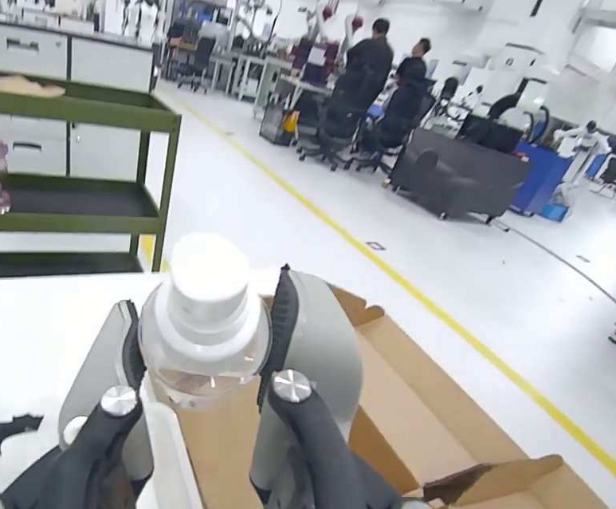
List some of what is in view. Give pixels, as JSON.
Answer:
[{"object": "bottle", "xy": [203, 329]}]

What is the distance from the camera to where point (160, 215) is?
3.756 ft

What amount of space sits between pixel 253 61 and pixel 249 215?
3.763 meters

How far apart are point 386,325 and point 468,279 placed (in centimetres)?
208.2

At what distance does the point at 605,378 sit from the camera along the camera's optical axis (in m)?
2.085

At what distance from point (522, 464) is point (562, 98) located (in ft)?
18.423

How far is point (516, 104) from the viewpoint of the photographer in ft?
11.662

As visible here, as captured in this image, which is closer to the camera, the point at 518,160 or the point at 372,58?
the point at 518,160

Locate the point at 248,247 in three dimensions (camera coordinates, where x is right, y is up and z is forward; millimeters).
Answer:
(-342, 36, 2107)

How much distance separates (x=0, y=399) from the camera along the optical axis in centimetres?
35.2

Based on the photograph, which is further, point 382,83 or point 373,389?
point 382,83

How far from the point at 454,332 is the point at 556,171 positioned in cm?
288.8

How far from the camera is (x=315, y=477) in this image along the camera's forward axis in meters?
0.068

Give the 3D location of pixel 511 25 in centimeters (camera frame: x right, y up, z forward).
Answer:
(232.8, 263.9, 516.4)

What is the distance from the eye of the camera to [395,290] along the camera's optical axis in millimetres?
2197

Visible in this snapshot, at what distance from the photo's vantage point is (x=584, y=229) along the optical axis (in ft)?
15.229

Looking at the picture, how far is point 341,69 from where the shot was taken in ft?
14.587

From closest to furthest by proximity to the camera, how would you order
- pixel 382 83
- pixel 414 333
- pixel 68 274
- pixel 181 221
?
pixel 68 274, pixel 414 333, pixel 181 221, pixel 382 83
